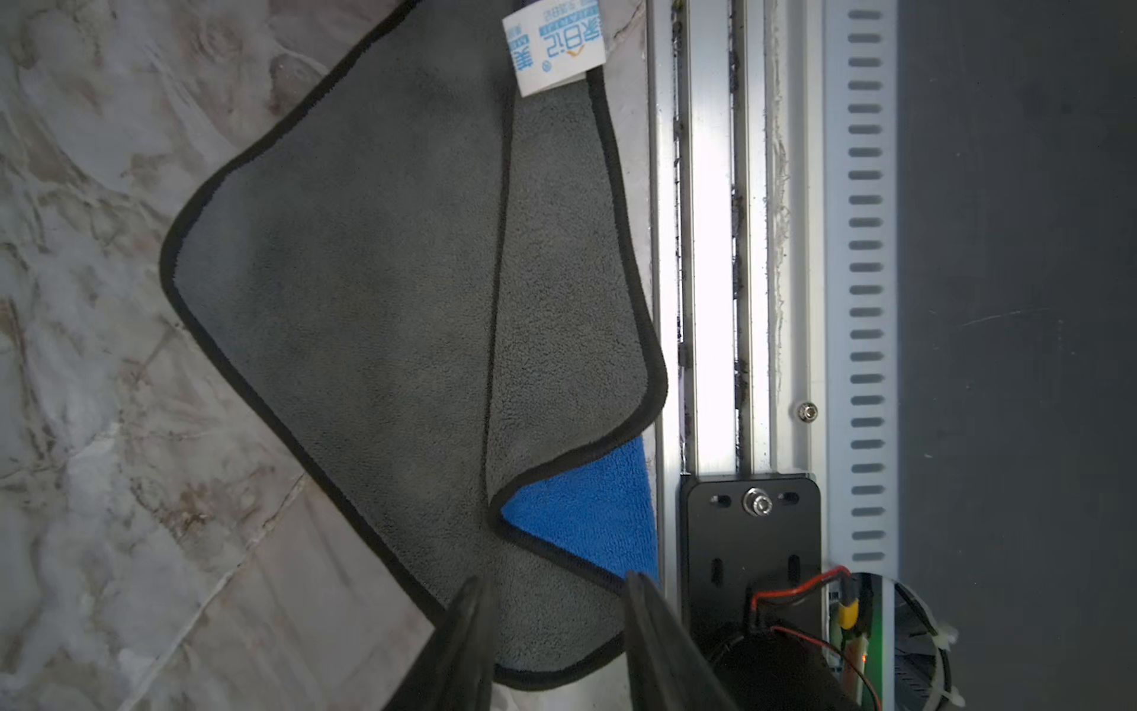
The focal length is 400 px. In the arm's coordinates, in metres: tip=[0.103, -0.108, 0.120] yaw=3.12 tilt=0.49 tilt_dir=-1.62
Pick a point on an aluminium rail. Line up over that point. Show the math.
Aluminium rail: at (707, 245)
Where the gripper would land: (561, 471)
Gap right in the picture ≈ 0.078 m
Gap up in the picture ≈ 0.110 m
Picture right, in the arm's axes = (cos(yaw), sin(yaw)) = (cos(3.12), sin(3.12)) = (-1.000, 0.022)
Picture up, in the arm's axes = (-sin(yaw), cos(yaw)) = (-0.022, -1.000)
Move = gap right · picture right + gap up · picture up = 0.078 · (-1.000, 0.022) + 0.110 · (-0.022, -1.000) = (-0.080, -0.108) m
Target = tip + move = (0.103, -0.108) + (-0.080, -0.108) = (0.023, -0.216) m
Length of the move = √((-0.080)² + (-0.108)²) = 0.134 m
Lined up before moving (within 0.02 m)? 0.134 ≥ 0.02, so no
